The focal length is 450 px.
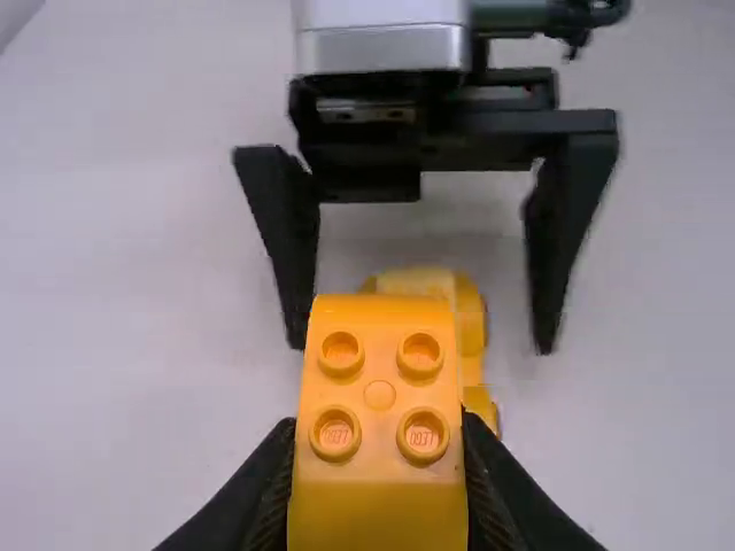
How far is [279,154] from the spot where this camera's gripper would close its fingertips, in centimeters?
11.1

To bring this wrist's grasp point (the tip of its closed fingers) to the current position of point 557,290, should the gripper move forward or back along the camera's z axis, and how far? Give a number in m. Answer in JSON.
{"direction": "forward", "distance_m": 0.069}

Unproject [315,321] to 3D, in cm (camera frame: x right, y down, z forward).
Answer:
(-1.4, 0.9, 9.8)

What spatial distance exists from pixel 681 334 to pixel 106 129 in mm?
396

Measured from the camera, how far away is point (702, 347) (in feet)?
0.653

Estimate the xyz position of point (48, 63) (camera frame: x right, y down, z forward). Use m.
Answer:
(-0.297, -0.195, 0.401)

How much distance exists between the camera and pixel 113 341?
0.232 metres

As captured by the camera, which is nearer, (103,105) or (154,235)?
(154,235)

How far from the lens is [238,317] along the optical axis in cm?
23.3

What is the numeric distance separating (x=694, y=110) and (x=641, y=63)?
57mm

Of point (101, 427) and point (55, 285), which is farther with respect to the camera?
point (55, 285)

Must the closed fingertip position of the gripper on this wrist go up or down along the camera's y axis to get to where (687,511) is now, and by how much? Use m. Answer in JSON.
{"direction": "down", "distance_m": 0.052}

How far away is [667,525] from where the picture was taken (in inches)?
6.46

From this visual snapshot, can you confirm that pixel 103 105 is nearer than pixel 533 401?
No

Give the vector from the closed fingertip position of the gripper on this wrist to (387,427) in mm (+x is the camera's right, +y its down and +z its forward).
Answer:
(1, -6, -10)

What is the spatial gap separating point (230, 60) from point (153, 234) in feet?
0.607

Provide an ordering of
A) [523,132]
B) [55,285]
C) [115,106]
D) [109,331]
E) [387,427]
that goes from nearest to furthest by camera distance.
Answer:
[387,427] → [523,132] → [109,331] → [55,285] → [115,106]

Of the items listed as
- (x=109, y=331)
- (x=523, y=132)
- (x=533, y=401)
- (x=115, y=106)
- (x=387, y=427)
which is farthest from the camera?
(x=115, y=106)

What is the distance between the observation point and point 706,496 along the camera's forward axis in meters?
0.168

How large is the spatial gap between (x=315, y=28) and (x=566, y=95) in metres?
0.252

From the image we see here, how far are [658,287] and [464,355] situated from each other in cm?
11.1

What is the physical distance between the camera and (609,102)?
295mm

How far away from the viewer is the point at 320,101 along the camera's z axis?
0.155 m

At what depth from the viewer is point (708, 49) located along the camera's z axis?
315 mm

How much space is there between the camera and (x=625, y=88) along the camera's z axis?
0.988 ft

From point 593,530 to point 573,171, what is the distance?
0.132m

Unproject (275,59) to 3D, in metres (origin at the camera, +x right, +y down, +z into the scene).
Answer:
(-0.084, -0.181, 0.364)
